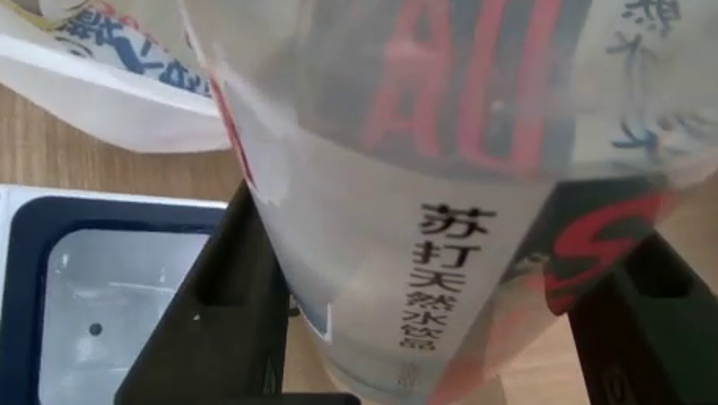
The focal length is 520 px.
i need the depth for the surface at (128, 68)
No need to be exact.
28 cm from the camera.
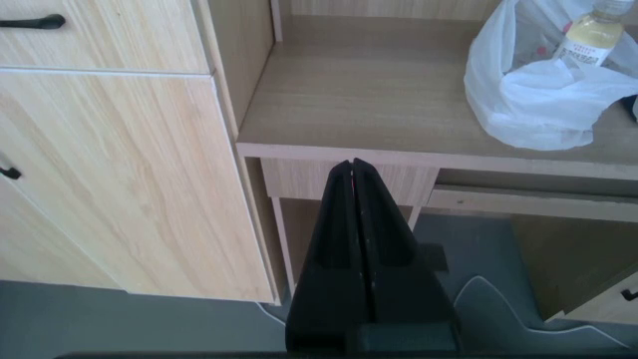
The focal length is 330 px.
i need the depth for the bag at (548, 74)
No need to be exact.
41 cm from the camera.
